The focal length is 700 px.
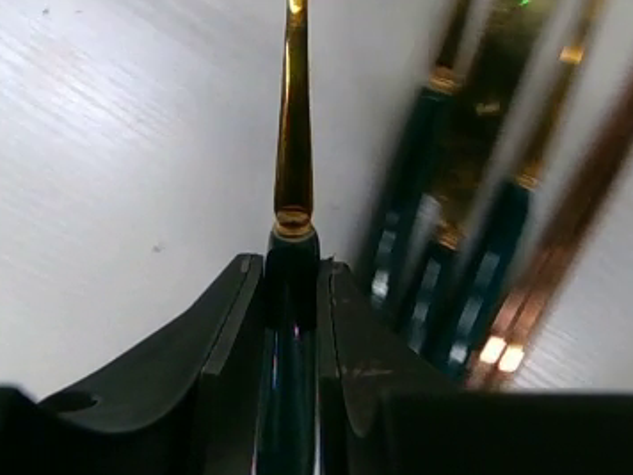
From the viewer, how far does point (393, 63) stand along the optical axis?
0.579ft

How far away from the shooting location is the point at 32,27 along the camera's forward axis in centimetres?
17.4

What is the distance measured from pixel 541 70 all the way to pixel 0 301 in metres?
0.171

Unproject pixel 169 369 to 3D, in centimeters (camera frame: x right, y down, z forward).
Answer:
(-1.8, 1.6, 8.7)

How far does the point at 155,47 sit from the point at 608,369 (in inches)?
6.60

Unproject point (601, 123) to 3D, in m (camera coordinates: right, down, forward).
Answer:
(0.076, -0.030, 0.183)

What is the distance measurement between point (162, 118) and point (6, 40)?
44 millimetres

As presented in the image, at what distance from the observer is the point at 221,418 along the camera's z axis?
86mm

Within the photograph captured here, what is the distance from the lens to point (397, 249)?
7.89 inches

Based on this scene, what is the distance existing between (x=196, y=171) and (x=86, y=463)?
15.2 cm

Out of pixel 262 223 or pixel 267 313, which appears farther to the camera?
pixel 262 223

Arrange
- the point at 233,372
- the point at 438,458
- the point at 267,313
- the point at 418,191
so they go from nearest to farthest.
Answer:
the point at 438,458
the point at 233,372
the point at 267,313
the point at 418,191

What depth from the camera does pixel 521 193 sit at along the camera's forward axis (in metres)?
0.188

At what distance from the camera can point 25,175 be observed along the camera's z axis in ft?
0.637

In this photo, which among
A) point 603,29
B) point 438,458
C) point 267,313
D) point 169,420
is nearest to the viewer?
point 438,458

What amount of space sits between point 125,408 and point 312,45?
0.124 metres

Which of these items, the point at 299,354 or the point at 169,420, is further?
the point at 299,354

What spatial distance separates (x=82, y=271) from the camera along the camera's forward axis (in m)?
0.209

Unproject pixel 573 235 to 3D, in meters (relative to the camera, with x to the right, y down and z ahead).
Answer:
(0.073, -0.001, 0.198)

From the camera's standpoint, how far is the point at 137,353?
0.093m

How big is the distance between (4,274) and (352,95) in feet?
0.387

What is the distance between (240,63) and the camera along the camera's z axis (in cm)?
17.7

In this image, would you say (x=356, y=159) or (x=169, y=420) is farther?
(x=356, y=159)
